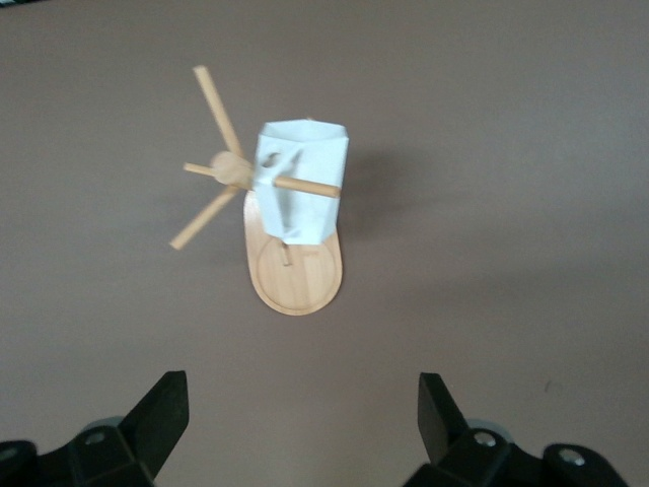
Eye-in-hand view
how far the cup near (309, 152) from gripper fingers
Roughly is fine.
From the fingertips, the distance to the cup near (309, 152) comes to 22cm.

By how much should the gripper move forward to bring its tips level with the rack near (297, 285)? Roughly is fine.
Projected onto the approach axis, the distance from the fingertips to the rack near (297, 285) comes to 42cm.

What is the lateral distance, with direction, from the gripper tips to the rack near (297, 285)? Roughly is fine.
The horizontal offset in the image from the tool tip to the rack near (297, 285) is 4cm left.

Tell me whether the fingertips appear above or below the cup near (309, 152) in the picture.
In the picture, the fingertips are below the cup near (309, 152).

